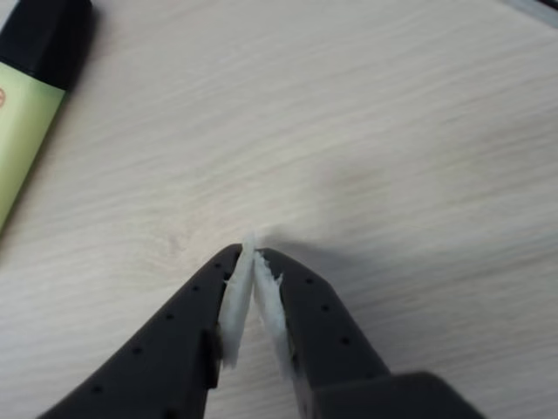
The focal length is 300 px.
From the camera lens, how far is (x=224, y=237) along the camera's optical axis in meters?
0.12

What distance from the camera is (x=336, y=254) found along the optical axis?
4.50 inches

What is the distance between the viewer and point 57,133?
0.14 meters

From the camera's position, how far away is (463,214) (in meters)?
0.11

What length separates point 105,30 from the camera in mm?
140

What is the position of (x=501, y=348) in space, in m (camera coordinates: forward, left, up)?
(0.101, -0.083, -0.040)

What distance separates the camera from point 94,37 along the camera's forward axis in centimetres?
14.1

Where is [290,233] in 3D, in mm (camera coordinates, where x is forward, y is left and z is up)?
(118, -14, -2)

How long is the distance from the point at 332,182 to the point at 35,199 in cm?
13.8

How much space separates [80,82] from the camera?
5.60 inches

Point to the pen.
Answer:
(22,132)

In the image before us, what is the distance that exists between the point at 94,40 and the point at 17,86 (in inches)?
1.59

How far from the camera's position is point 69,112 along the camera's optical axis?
14.3 cm
